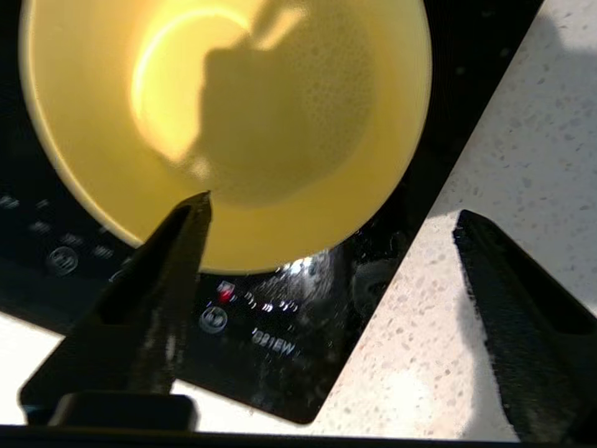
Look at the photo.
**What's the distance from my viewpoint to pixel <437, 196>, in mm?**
Approximately 182mm.

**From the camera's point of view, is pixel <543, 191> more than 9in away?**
No.

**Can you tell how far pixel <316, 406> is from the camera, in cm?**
Approximately 20.9cm.

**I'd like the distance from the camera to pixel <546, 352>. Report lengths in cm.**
Approximately 7.5cm.

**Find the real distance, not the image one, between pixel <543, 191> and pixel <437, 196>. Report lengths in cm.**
Approximately 4.7cm.

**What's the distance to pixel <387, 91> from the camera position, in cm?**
Approximately 15.1cm.

